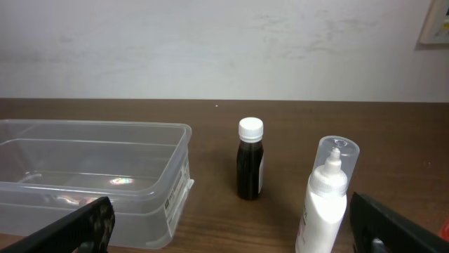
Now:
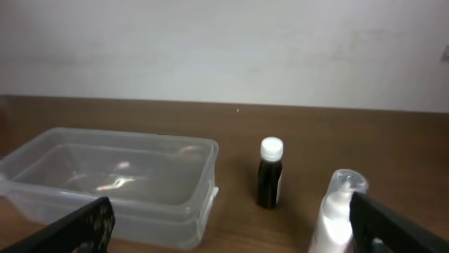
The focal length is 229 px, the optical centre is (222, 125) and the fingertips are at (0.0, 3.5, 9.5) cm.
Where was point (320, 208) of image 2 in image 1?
[307, 186]
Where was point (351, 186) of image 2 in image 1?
[342, 152]
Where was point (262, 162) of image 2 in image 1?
[240, 146]
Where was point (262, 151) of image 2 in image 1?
[241, 132]
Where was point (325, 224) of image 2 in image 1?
[314, 201]
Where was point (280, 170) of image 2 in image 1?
[261, 154]
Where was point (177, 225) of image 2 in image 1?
[141, 216]
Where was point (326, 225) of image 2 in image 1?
[315, 202]
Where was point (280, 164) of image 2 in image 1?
[261, 146]
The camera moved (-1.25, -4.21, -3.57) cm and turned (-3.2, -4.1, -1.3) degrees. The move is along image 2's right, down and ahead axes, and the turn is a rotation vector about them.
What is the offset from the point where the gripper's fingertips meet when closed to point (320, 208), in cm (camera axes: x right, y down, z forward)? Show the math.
In image 1: (307, 186)
Lens distortion: small
Corrected for the turn = (307, 186) rotated by (3.2, 4.1, 1.3) degrees = (324, 176)
Disparity in y = 176 - 208 = -32 px
Pixels from centre = 176 - 125 = 51 px
Depth = (focal length · move down - pixels from centre · move ahead) / disparity = (229 · (-4.21) - 51 · (-3.57)) / (-32) = (-964.09 - (-182.07)) / (-32) = -782.02 / (-32) = 24.4 cm
Right of the camera ≈ 10.5 cm
Down from the camera ≈ 9.0 cm
Offset = (right, down, depth) - fingertips = (10.5, 9.0, 24.4) - (0.0, 3.5, 9.5) = (10.5, 5.5, 14.9) cm
Between the fingers? no
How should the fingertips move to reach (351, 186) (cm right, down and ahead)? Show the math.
In image 1: (342, 152)
Lens distortion: small
Corrected for the turn = (342, 152) rotated by (3.2, 4.1, 1.3) degrees = (362, 143)
Disparity in y = 143 - 186 = -43 px
Pixels from centre = 143 - 125 = 18 px
Depth = (focal length · move down - pixels from centre · move ahead) / disparity = (229 · (-4.21) - 18 · (-3.57)) / (-43) = (-964.09 - (-64.26)) / (-43) = -899.83 / (-43) = 20.9 cm
Right of the camera ≈ 12.0 cm
Down from the camera ≈ 5.6 cm
Offset = (right, down, depth) - fingertips = (12.0, 5.6, 20.9) - (0.0, 3.5, 9.5) = (12.0, 2.1, 11.4) cm
Between the fingers? no
